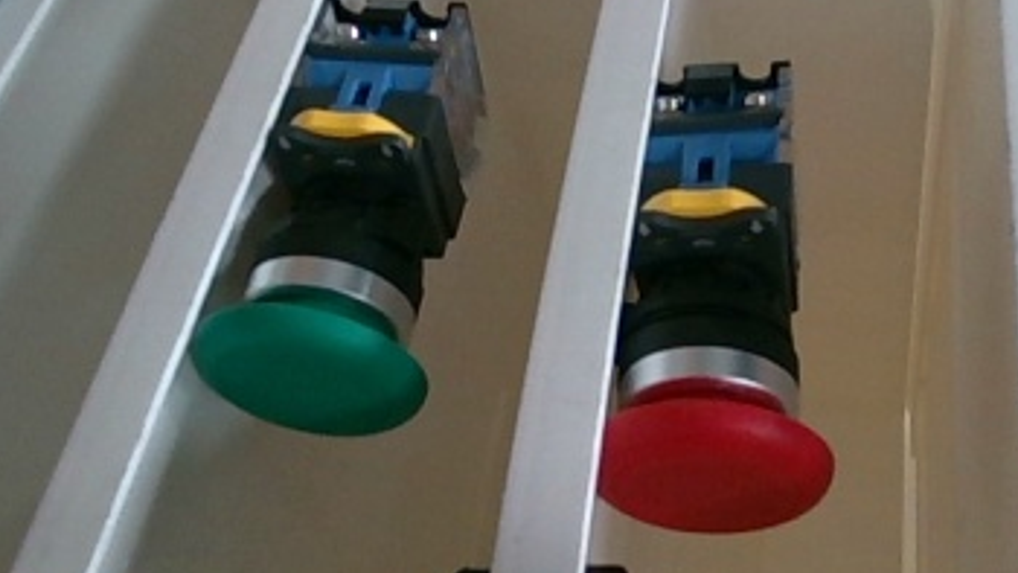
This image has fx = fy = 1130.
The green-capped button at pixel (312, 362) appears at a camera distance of 17.8 centimeters.
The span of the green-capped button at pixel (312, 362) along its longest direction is 3.6 centimeters.
